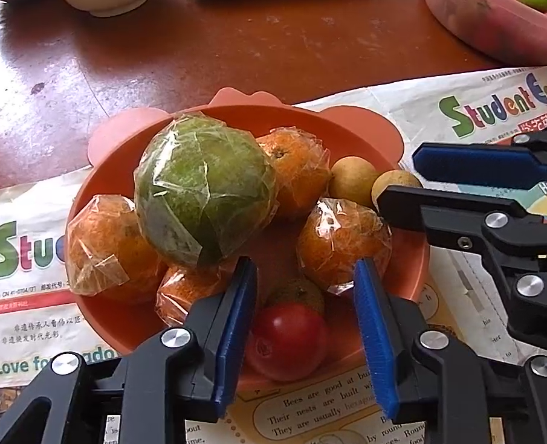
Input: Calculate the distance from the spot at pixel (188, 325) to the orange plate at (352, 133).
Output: Approximately 5.0in.
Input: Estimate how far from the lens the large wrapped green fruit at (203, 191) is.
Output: Approximately 4.1in.
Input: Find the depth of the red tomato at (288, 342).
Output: Approximately 4.5in.
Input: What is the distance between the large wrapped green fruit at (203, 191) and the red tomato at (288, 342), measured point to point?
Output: Approximately 2.1in.
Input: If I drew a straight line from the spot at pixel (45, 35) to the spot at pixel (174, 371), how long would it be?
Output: Approximately 13.0in.
